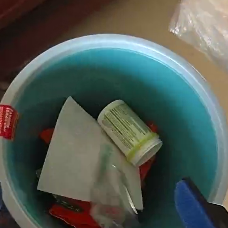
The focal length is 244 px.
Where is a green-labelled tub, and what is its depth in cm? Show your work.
Position in the image: (129, 132)
Opposite edges: (114, 143), (143, 121)
Size in the image = sqrt((143 - 114)^2 + (143 - 121)^2) = 36 px
Physical size ≈ 4.9 cm
Distance from the camera = focal length * physical size / size in the image = 244 * 4.9 / 36 = 33.2 cm
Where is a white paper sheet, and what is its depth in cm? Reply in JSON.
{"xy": [72, 152], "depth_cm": 29.3}
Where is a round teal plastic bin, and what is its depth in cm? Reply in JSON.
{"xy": [206, 113], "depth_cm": 24.1}
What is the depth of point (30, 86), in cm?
23.8
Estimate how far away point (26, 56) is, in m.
0.599
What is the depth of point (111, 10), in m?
0.834
